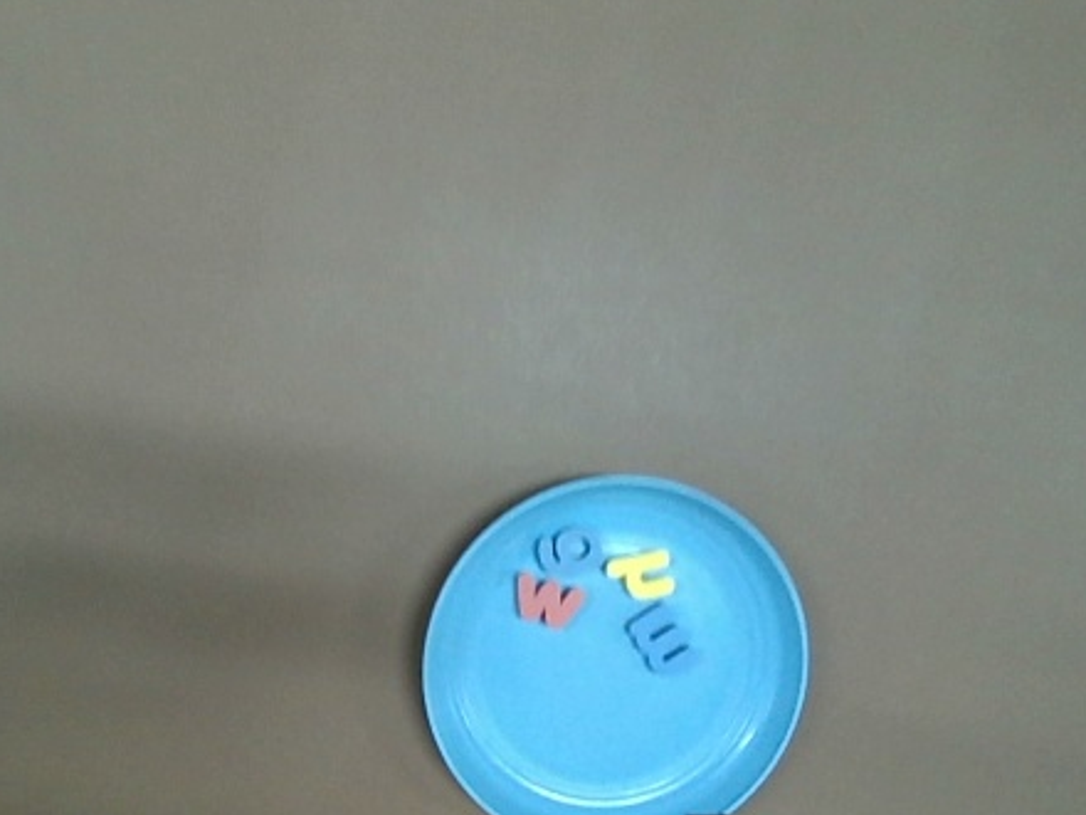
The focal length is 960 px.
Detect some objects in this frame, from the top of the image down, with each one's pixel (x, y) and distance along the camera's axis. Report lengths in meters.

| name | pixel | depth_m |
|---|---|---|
| blue letter | [568, 551] | 0.489 |
| yellow letter | [642, 574] | 0.493 |
| red letter w | [549, 603] | 0.490 |
| blue letter | [657, 635] | 0.494 |

